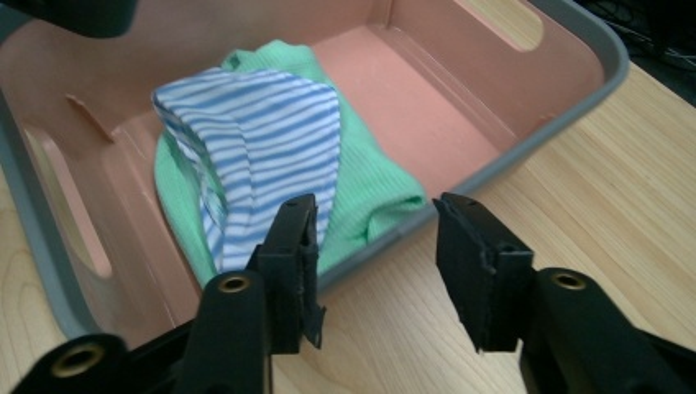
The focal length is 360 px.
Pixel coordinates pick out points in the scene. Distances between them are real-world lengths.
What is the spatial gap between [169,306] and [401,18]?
27.3 centimetres

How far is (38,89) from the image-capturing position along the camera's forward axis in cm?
18.3

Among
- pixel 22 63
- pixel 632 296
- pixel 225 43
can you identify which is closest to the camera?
pixel 22 63

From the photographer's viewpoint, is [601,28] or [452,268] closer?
[452,268]

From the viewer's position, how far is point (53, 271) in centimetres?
10.8

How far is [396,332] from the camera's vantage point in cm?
19.3

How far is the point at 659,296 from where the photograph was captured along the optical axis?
0.704 feet

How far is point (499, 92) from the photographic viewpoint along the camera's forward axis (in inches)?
10.01

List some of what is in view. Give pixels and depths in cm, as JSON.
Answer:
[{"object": "folded green garment", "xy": [361, 176], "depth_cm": 20.2}, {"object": "blue-and-white striped cloth", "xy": [263, 140], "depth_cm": 21.6}]

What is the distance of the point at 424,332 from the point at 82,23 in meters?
0.195

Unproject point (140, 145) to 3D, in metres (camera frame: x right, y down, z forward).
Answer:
(-0.136, -0.034, 0.234)

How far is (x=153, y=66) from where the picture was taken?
0.751 feet

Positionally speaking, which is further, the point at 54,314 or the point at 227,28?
the point at 227,28

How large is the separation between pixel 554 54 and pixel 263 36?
194 millimetres

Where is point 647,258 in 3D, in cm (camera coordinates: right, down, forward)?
(19.2, 4.0, 22.6)

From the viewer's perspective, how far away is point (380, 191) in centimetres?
19.3

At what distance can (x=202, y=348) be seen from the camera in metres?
0.054

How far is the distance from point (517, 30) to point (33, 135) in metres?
0.362
